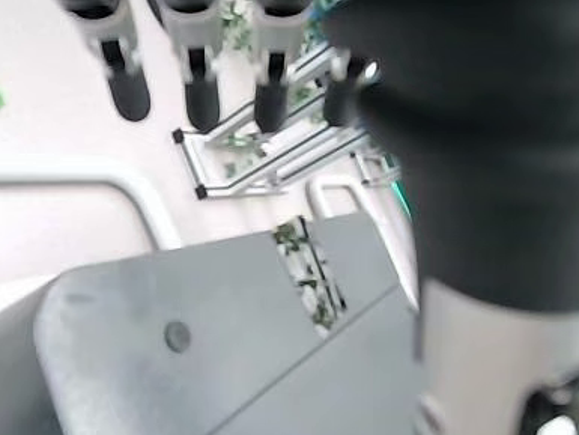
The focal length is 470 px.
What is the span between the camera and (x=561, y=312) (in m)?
0.072

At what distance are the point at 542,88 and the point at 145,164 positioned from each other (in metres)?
1.057

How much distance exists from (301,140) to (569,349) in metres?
1.207

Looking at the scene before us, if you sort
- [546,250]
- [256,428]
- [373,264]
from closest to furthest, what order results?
[546,250] → [256,428] → [373,264]

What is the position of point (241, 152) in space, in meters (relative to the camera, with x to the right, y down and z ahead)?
(-0.140, -0.181, 1.355)

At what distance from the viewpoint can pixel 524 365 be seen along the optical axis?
79mm

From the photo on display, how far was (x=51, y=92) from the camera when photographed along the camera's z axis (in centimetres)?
91.9

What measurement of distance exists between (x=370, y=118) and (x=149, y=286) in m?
0.278

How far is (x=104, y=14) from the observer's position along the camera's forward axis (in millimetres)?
113

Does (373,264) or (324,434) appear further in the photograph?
(373,264)

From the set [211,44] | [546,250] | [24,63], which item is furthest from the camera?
[24,63]

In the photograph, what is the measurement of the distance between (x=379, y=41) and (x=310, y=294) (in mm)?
452

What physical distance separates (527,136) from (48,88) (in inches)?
40.12

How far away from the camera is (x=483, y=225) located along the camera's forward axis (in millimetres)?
69

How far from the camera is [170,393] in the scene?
291mm

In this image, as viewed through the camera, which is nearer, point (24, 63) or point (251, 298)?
point (251, 298)

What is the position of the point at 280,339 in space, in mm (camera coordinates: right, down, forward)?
(-9, 112, 422)

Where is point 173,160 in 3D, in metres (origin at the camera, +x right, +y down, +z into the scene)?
(-0.282, -0.137, 1.145)

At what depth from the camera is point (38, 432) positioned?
234mm

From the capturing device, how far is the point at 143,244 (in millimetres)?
914

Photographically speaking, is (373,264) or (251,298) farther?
(373,264)

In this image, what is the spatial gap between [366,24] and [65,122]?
0.964m

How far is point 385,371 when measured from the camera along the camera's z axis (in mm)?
572
